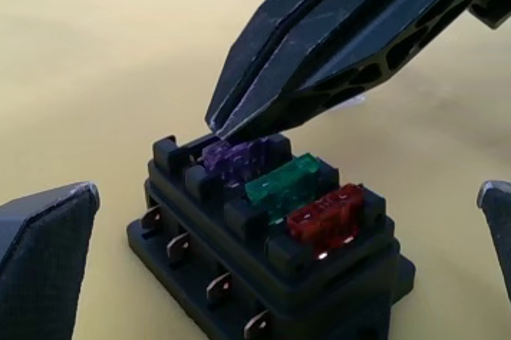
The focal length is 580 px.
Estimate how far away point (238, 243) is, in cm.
13.2
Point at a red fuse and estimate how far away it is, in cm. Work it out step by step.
Location: (326, 224)
Opposite edges: (319, 198), (342, 244)
Apparent span = √((342 - 319)² + (244 - 198)²) = 51 px
Actual span ≈ 1.2 cm
Depth = focal length × actual span / apparent span = 580 × 1.2 / 51 = 13.6 cm
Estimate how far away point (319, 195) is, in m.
0.138
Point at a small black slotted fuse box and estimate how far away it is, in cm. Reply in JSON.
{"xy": [282, 260], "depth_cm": 12.4}
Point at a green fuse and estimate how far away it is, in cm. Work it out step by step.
Location: (282, 191)
Opposite edges: (257, 204), (316, 175)
Apparent span = √((316 - 257)² + (204 - 175)²) = 66 px
Actual span ≈ 1.6 cm
Depth = focal length × actual span / apparent span = 580 × 1.6 / 66 = 14.1 cm
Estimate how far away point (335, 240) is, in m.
0.130
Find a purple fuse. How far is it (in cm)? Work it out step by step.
Location: (243, 162)
Opposite edges: (204, 165), (269, 160)
Apparent span = √((269 - 204)² + (165 - 160)²) = 65 px
Actual span ≈ 1.7 cm
Depth = focal length × actual span / apparent span = 580 × 1.7 / 65 = 15.2 cm
